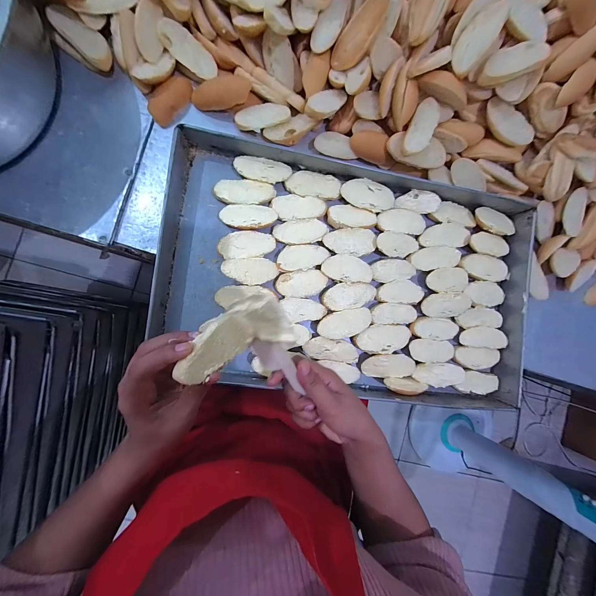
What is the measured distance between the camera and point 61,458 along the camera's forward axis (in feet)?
1.533

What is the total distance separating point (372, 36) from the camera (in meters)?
0.385

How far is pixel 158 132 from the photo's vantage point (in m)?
0.416

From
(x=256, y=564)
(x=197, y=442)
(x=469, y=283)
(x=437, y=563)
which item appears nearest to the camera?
(x=256, y=564)

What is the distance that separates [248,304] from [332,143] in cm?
34.7

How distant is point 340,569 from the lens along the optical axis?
207 millimetres

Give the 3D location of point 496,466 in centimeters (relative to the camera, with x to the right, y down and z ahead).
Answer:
(69.6, 59.2, 91.3)

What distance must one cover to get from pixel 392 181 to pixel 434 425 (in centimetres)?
106.7

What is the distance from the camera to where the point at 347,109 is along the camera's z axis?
1.410ft

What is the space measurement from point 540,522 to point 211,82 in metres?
1.788

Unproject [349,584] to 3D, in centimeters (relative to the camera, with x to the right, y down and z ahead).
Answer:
(3.9, 21.9, 19.9)

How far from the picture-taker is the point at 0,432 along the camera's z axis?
1.099 ft

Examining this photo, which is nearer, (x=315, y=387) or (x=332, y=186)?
(x=315, y=387)

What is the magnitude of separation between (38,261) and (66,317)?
28.07 inches

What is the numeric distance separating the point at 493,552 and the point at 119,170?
1922 mm

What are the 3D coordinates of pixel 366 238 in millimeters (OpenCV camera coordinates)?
(116, -101, 443)

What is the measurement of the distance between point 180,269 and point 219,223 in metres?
0.097

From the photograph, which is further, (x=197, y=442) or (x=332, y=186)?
(x=332, y=186)

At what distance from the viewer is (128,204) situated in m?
0.403

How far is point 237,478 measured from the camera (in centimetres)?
22.3

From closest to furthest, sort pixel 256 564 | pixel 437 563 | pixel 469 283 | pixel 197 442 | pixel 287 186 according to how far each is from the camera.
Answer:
pixel 256 564
pixel 437 563
pixel 197 442
pixel 287 186
pixel 469 283

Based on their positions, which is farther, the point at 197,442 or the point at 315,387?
the point at 197,442

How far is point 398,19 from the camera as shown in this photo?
39.1 cm
